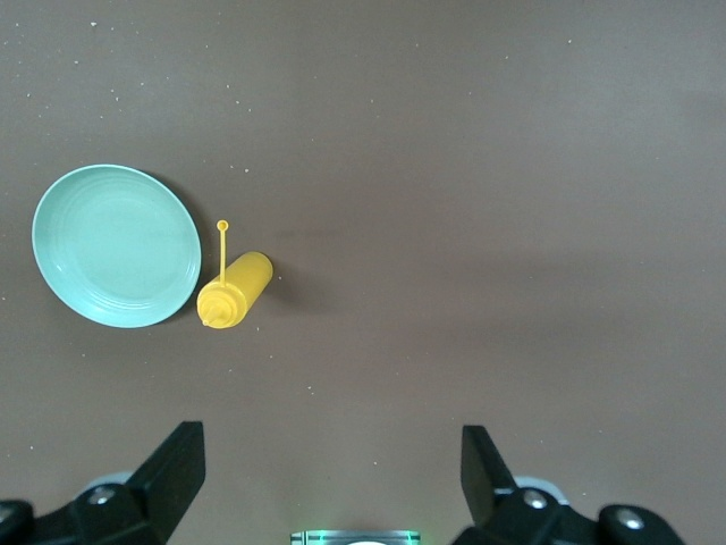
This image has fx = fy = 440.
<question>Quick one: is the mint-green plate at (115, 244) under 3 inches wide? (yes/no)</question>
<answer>No</answer>
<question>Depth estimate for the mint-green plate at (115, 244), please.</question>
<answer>The depth is 53.8 centimetres.</answer>
